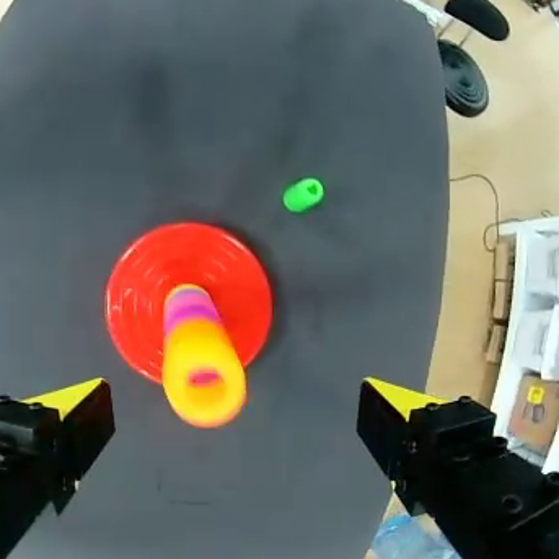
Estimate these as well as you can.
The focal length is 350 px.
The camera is 361 millimeters above the tabletop.
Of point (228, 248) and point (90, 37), point (228, 248) is higher.
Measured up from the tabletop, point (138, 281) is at 23 millimeters.
